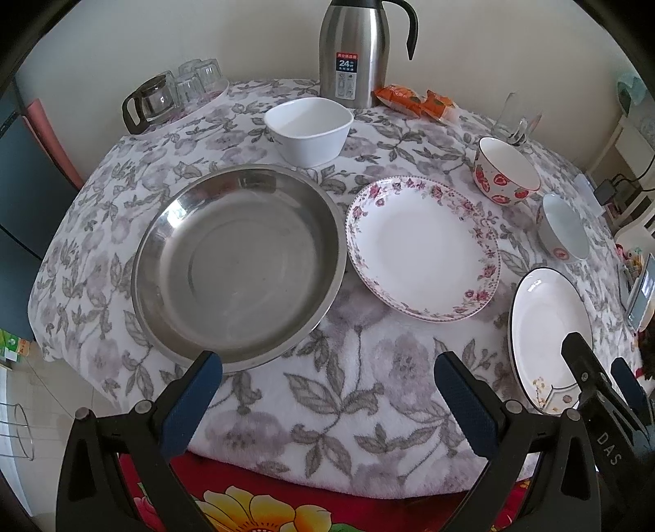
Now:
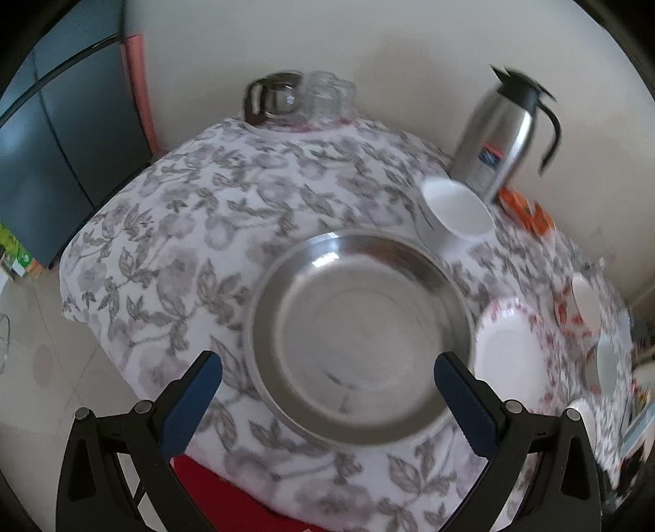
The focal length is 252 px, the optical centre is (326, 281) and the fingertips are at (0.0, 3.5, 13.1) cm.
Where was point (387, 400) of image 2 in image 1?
[268, 314]
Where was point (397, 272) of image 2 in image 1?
[258, 196]
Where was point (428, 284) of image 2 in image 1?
[287, 193]
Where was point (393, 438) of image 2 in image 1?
[275, 345]
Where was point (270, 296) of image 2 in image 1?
[149, 262]
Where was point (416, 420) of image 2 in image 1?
[300, 321]
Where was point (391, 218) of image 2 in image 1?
[256, 155]
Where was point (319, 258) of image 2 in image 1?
[184, 213]
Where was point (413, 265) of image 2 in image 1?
[270, 183]
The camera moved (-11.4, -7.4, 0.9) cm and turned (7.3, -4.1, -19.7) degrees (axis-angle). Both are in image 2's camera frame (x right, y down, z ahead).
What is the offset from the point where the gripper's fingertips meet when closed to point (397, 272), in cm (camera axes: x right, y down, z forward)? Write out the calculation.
Match in image 1: (258, 196)
Lens distortion: small
Corrected for the turn = (258, 196) rotated by (-7.3, 4.1, 19.7) degrees = (304, 217)
Disparity in x = 304 - 397 = -93 px
Pixels from centre = 304 - 326 = -22 px
Depth = (focal length * move right - pixels from centre * move ahead) / disparity = (252 * (-11.4) - (-22) * 0.9) / (-93) = (-2872.8 - (-19.8)) / (-93) = -2853 / (-93) = 30.7 cm
Right of the camera ~ 8.9 cm
Down from the camera ~ -1.1 cm
From the fingertips = (right, down, depth) - fingertips = (8.9, -1.1, 30.7) - (0.0, 3.5, 13.1) = (8.9, -4.6, 17.6) cm
If I closed now, would that point be between the fingertips? no
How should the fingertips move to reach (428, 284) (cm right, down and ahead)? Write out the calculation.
Match in image 1: (287, 193)
Lens distortion: too large to triangulate
Depth by eye ~ 28.0 cm
Right of the camera ~ 12.1 cm
Down from the camera ~ 0.3 cm
From the fingertips = (right, down, depth) - fingertips = (12.1, 0.3, 28.0) - (0.0, 3.5, 13.1) = (12.1, -3.2, 14.9) cm
If I closed now, would that point be between the fingertips? no
